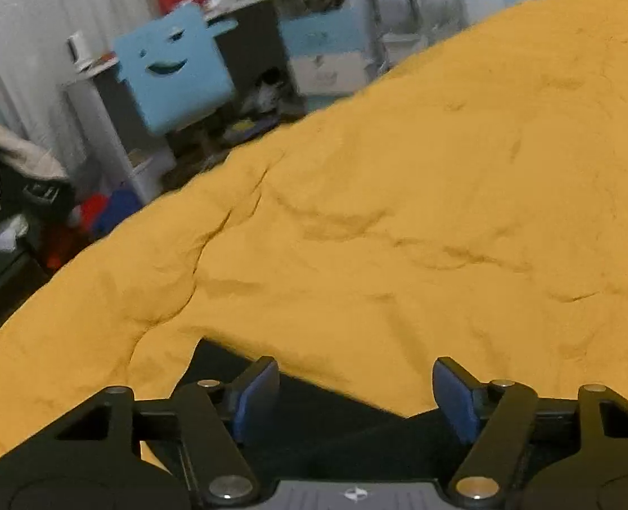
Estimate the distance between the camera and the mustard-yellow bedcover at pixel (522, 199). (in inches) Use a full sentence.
In this image, the depth of the mustard-yellow bedcover at pixel (522, 199) is roughly 14.6 inches.

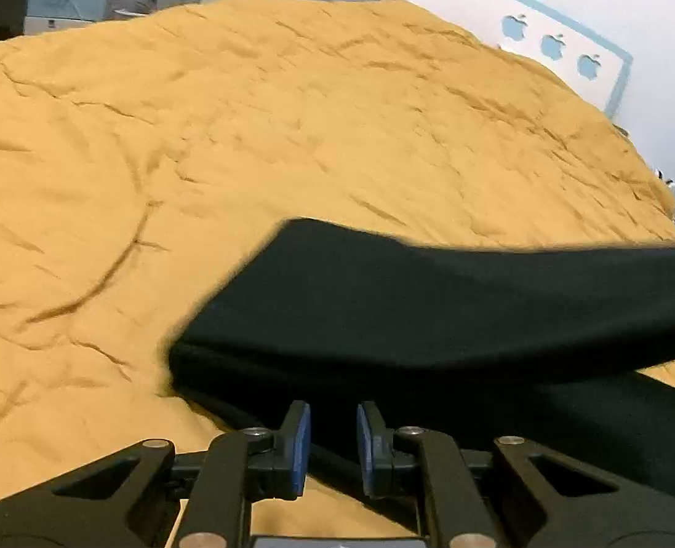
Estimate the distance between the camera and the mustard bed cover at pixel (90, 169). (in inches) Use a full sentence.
In this image, the depth of the mustard bed cover at pixel (90, 169) is roughly 15.1 inches.

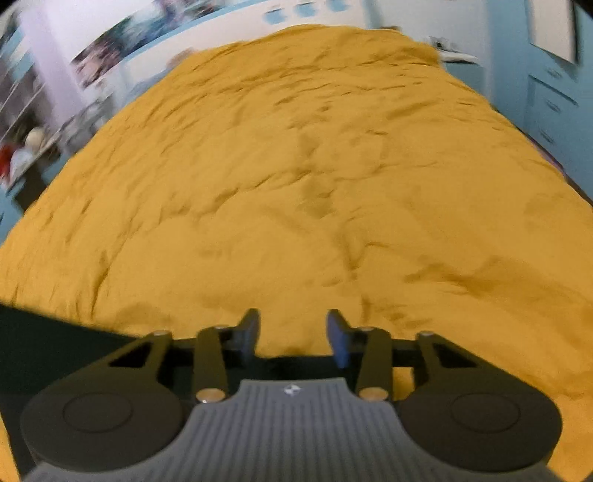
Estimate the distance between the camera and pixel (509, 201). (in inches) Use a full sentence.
In this image, the depth of pixel (509, 201) is roughly 8.8 inches.

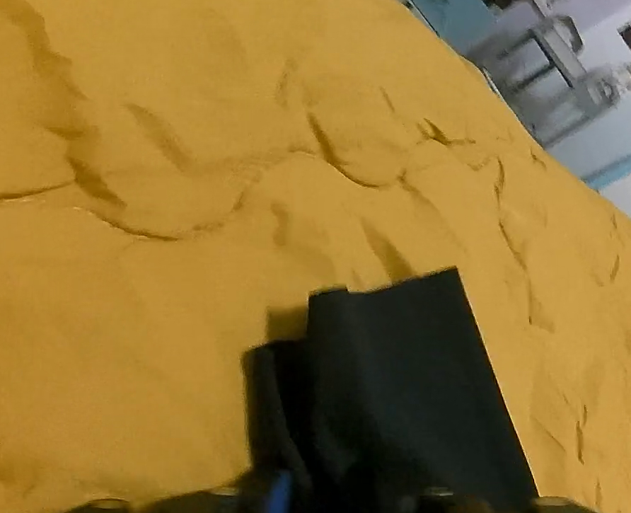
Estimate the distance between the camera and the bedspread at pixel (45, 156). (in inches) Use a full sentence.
In this image, the depth of the bedspread at pixel (45, 156) is roughly 5.1 inches.

